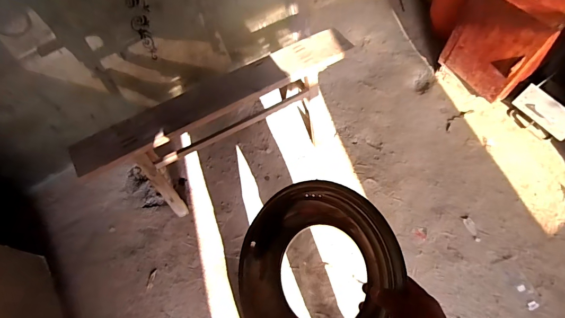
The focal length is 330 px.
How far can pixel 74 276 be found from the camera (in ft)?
4.951

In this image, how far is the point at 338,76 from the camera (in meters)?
1.821

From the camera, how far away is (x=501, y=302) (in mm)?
1261

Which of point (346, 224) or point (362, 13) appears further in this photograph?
point (362, 13)

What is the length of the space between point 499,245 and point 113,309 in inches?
61.75

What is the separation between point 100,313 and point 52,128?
0.865 meters

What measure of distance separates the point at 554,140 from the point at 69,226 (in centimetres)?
234.5

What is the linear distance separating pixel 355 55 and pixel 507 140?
0.875 m

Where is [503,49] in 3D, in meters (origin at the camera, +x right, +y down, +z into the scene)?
(0.911, -0.452, 1.373)

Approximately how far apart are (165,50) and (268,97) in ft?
3.692

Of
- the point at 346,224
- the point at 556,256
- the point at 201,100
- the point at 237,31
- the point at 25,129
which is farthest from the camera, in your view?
the point at 237,31

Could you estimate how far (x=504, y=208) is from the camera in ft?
4.590

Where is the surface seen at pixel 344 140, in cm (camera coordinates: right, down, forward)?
(30.6, -9.1, 165.1)

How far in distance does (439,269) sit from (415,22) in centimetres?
138.2

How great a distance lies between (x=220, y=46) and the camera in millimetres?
2045

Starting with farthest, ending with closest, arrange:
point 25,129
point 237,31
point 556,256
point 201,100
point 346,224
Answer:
point 237,31
point 25,129
point 556,256
point 201,100
point 346,224

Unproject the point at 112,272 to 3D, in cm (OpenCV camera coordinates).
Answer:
(-71.8, 48.1, 140.6)

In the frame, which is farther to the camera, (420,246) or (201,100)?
(420,246)

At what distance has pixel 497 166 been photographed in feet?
4.910

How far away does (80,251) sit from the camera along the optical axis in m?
1.552

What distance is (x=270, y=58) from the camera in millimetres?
1221

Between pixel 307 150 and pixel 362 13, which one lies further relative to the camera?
pixel 362 13

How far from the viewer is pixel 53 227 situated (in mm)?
1642
